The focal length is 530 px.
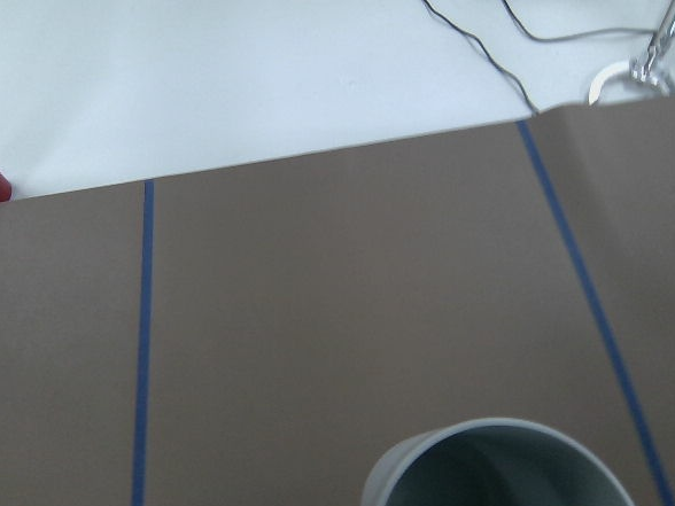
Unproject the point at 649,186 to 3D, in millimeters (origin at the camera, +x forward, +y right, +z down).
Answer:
(505, 293, -63)

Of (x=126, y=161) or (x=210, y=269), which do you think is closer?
(x=210, y=269)

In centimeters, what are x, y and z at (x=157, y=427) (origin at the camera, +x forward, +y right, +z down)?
(43.0, -14.6, 14.2)

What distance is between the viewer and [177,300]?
1.581ft

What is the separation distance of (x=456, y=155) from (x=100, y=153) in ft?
1.52

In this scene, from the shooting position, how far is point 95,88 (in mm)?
757

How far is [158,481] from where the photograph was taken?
1.350 feet

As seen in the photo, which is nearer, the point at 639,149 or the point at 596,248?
the point at 596,248

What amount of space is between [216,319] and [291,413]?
0.11 m

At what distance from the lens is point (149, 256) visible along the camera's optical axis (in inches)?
19.85

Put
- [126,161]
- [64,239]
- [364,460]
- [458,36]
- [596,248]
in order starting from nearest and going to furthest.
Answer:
[364,460], [596,248], [64,239], [126,161], [458,36]

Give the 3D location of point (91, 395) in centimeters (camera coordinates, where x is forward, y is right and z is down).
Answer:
(44.6, -20.8, 12.0)

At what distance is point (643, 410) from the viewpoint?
41.4cm

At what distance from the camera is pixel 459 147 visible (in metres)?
0.54

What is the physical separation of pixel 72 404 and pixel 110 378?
0.119 ft

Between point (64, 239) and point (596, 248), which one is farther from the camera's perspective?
point (64, 239)

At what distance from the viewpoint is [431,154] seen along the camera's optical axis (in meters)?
0.54

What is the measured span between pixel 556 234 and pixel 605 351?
0.11 metres

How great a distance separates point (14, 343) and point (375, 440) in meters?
0.33

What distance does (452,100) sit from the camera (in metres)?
0.70

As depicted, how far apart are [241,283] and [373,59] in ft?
1.38

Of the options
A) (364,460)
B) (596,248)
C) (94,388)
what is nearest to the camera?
(364,460)

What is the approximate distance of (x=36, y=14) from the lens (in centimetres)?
84.3
